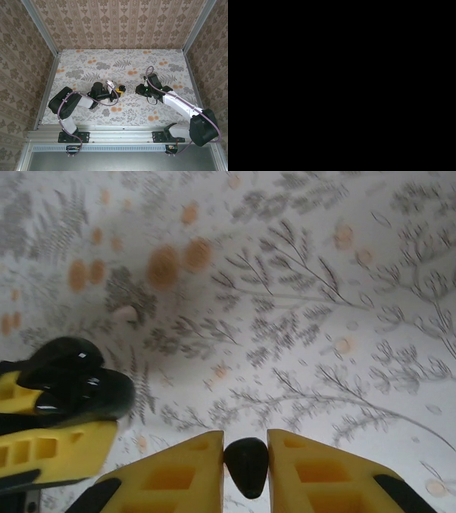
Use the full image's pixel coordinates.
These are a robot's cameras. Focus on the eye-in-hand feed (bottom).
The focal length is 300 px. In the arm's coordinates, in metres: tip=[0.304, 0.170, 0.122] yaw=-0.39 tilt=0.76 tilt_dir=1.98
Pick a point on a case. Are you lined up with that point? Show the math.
Case: pixel (70, 377)
Spot straight below the gripper: (246, 443)
Gap right in the picture ≈ -0.099 m
Gap up in the picture ≈ 0.018 m
Picture right, in the arm's axes = (cos(yaw), sin(yaw)) = (cos(-0.39), sin(-0.39)) = (0.925, -0.380)
Picture up, in the arm's axes = (-sin(yaw), cos(yaw)) = (0.380, 0.925)
Move = gap right × picture right + gap up × picture up = -0.099 × (0.925, -0.380) + 0.018 × (0.380, 0.925) = (-0.085, 0.054) m
Target = tip + move = (0.304, 0.170) + (-0.085, 0.054) = (0.219, 0.224) m
Length of the move = √((-0.085)² + 0.054²) = 0.101 m
Lined up (within 0.02 m)? 0.101 ≥ 0.02, so no
